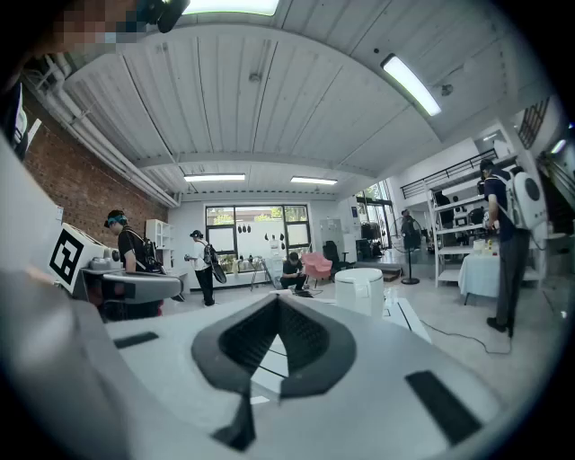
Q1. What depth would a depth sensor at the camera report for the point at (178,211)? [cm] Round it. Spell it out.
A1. Three hundred fifty-five centimetres.

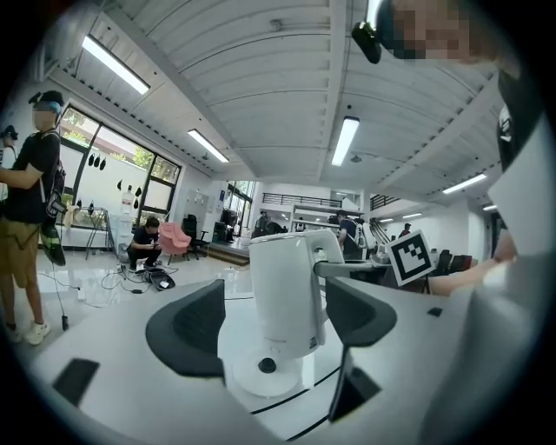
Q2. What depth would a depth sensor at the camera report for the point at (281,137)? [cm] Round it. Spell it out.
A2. Two hundred thirty centimetres.

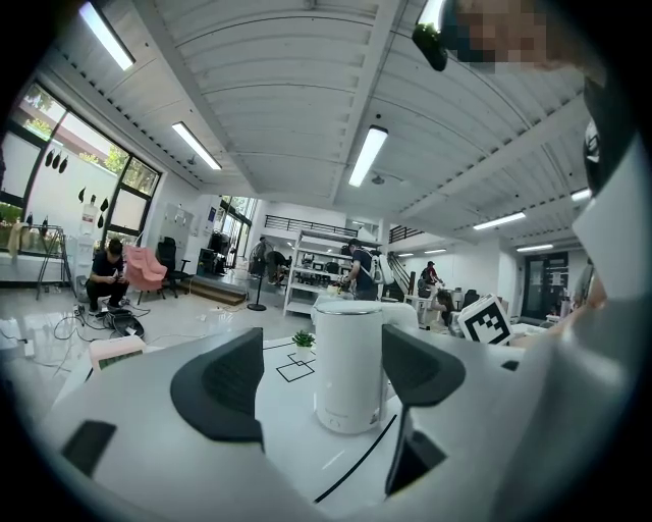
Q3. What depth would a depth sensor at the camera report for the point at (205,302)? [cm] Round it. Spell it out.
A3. Two hundred forty-five centimetres.

